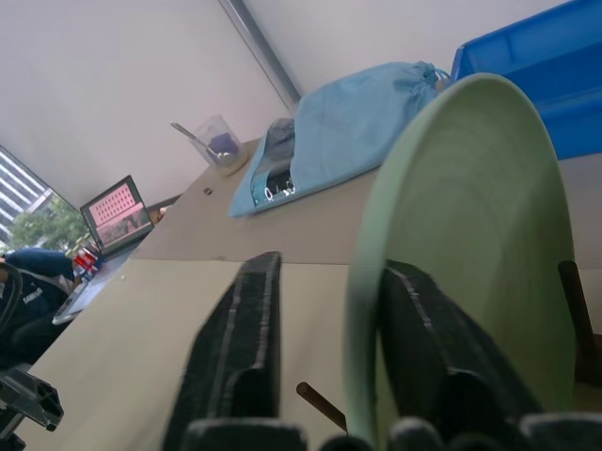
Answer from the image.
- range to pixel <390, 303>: 8.1 centimetres
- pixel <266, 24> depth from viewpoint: 89.7 centimetres
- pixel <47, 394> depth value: 19.7 centimetres
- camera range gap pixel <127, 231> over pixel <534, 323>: 109.9 centimetres
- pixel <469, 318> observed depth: 6.9 centimetres
